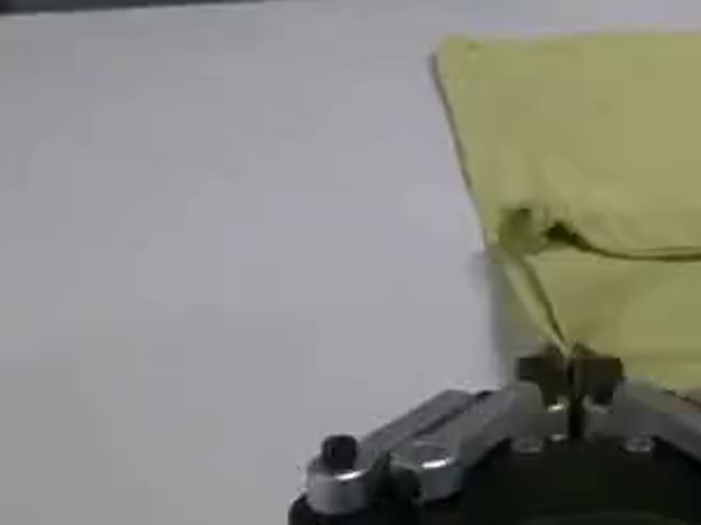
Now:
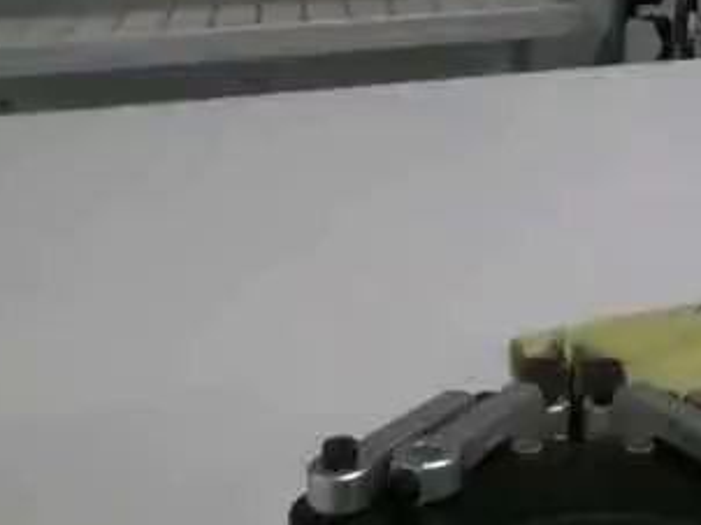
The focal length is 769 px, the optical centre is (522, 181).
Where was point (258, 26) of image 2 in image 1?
out of view
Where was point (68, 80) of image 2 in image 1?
out of view
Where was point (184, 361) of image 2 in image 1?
[127, 232]
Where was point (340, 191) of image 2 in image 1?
[306, 90]
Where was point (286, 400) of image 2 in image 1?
[212, 268]
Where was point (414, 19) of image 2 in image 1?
out of view
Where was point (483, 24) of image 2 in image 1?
out of view
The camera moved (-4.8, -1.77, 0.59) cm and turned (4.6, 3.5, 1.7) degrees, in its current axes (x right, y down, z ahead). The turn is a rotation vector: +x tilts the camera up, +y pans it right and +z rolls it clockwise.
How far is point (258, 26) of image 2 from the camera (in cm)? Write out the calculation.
Same point in image 1: out of view, so can't triangulate
Estimated depth ≈ 94.4 cm
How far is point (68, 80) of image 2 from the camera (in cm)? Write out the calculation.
Same point in image 1: out of view, so can't triangulate
Estimated depth ≈ 121.0 cm
